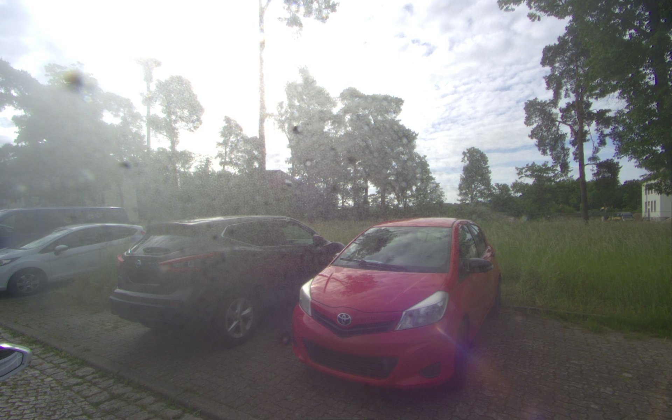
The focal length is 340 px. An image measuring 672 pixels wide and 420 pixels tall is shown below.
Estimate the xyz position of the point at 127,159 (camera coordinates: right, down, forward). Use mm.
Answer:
(-40929, -10742, 67369)

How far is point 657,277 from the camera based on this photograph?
211 inches

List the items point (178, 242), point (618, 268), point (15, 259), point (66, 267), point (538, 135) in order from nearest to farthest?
1. point (178, 242)
2. point (618, 268)
3. point (15, 259)
4. point (66, 267)
5. point (538, 135)

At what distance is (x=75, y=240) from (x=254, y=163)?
6241 centimetres

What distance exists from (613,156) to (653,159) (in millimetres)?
12915

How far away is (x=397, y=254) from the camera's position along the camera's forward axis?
506cm

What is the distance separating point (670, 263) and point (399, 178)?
43464mm

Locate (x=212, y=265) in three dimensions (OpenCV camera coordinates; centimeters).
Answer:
(-144, 55, 398)

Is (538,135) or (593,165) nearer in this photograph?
(593,165)

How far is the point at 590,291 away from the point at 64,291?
32.1ft

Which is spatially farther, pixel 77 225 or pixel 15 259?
pixel 77 225

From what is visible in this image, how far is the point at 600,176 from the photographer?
113ft

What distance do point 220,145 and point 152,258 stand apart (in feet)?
238

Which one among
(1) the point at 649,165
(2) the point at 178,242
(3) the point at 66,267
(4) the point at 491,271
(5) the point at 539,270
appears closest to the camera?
(4) the point at 491,271

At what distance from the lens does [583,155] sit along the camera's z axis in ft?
119

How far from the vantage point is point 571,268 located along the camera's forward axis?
5.83 meters

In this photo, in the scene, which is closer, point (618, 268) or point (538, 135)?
point (618, 268)

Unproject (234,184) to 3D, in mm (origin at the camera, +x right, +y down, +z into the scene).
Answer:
(-21413, -6365, 72140)

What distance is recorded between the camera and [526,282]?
6.09 m

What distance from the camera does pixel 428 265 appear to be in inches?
206

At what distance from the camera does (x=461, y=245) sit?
375cm

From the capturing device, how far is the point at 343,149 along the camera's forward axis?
50.2 meters

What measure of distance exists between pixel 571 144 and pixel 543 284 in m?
41.6
